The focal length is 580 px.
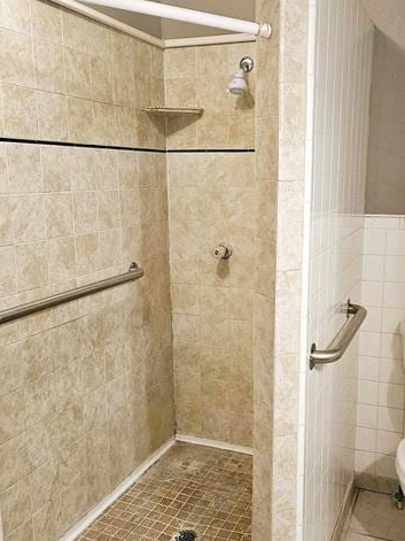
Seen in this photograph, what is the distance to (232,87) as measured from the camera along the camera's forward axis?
2.35 m

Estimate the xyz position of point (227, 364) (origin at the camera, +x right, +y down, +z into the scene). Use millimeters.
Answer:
(125, 462, 2818)

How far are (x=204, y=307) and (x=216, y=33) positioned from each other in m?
1.24

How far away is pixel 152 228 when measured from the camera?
2.67 meters

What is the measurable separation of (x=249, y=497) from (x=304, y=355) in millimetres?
1179

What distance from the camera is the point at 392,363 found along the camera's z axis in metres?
2.45

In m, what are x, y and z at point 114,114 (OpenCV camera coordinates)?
(-0.35, -0.62, 2.35)

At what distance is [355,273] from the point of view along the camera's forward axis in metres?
2.29

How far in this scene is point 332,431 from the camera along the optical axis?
2019 millimetres

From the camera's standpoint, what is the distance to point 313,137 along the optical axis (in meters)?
1.50

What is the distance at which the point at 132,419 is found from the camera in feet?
8.45

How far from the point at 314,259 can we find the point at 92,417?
46.9 inches

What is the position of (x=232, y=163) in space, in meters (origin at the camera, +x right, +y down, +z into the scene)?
(0.14, -0.48, 2.64)

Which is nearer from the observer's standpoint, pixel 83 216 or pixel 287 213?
pixel 287 213

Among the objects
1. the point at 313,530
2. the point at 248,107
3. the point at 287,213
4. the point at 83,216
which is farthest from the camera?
the point at 248,107

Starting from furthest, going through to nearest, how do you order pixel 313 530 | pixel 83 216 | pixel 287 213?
pixel 83 216 > pixel 313 530 > pixel 287 213

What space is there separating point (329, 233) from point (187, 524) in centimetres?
133

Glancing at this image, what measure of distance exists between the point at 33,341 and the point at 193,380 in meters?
1.13

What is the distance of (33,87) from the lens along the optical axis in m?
1.93

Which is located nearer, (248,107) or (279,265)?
(279,265)

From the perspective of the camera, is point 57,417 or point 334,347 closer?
point 334,347

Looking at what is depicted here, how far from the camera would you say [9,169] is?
6.04ft

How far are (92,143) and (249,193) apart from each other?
2.50 feet
